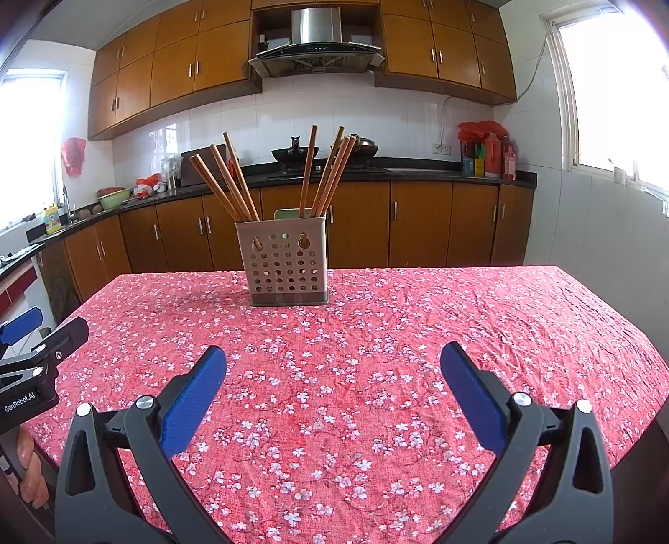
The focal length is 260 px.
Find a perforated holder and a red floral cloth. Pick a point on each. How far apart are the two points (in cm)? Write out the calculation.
Perforated holder: pixel (287, 261), depth ≈ 38.5 cm
Red floral cloth: pixel (376, 334), depth ≈ 34.2 cm
Offset across the image ≈ 16.4 cm
Depth offset = 38.5 - 34.2 = 4.3 cm
Straight-line distance = √(offset across the image² + depth offset²) = √(16.4² + 4.3²) = 17.0 cm
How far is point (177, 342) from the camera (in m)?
0.320
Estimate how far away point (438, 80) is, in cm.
135.4
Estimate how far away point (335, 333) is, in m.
0.349
